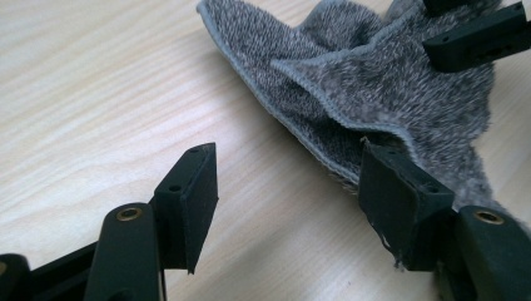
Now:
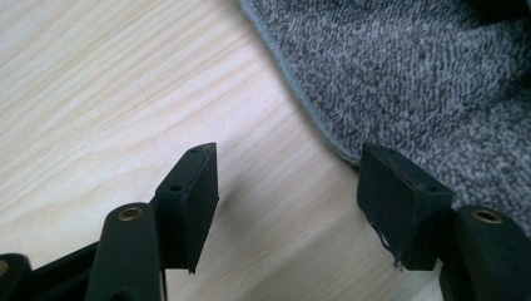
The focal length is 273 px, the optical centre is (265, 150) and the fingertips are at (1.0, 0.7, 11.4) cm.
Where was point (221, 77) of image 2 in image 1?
[206, 114]
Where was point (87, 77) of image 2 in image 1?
[88, 102]
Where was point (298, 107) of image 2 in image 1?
[271, 133]
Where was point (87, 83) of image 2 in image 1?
[88, 107]
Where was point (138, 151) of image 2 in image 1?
[134, 166]
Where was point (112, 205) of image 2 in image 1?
[111, 208]
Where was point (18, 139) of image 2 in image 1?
[17, 150]
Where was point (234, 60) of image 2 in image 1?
[216, 102]
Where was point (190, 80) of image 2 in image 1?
[181, 114]
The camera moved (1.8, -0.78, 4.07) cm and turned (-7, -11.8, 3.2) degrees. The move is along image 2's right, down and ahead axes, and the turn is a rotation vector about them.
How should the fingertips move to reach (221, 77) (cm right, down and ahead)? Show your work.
Same point in image 1: (206, 114)
Lens distortion: small
Corrected for the turn = (206, 114) rotated by (7, 11.8, -3.2) degrees = (260, 82)
Disparity in x = 260 - 221 = 39 px
Pixels from centre = 260 - 265 = -5 px
Depth = (focal length * move right - pixels from centre * move ahead) / disparity = (273 * 1.8 - (-5) * 4.07) / 39 = (491.4 - (-20.35)) / 39 = 511.75 / 39 = 13.1 cm
Right of the camera = (x - centre x) * depth / focal length = (221 - 265) * 13.1 / 273 = -2.1 cm
Down from the camera = (y - centre y) * depth / focal length = (77 - 150) * 13.1 / 273 = -3.5 cm
Offset = (right, down, depth) - fingertips = (-2.1, -3.5, 13.1) - (1.0, 0.7, 11.4) = (-3.1, -4.2, 1.7) cm
Between the fingers? no
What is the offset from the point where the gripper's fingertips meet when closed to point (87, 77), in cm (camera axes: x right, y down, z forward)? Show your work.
Same point in image 1: (88, 102)
Lens distortion: small
Corrected for the turn = (88, 102) rotated by (7, 11.8, -3.2) degrees = (153, 81)
Disparity in x = 153 - 87 = 66 px
Pixels from centre = 153 - 265 = -112 px
Depth = (focal length * move right - pixels from centre * move ahead) / disparity = (273 * 1.8 - (-112) * 4.07) / 66 = (491.4 - (-455.84)) / 66 = 947.24 / 66 = 14.4 cm
Right of the camera ≈ -9.6 cm
Down from the camera ≈ -3.9 cm
Offset = (right, down, depth) - fingertips = (-9.6, -3.9, 14.4) - (1.0, 0.7, 11.4) = (-10.6, -4.6, 3.0) cm
Between the fingers? no
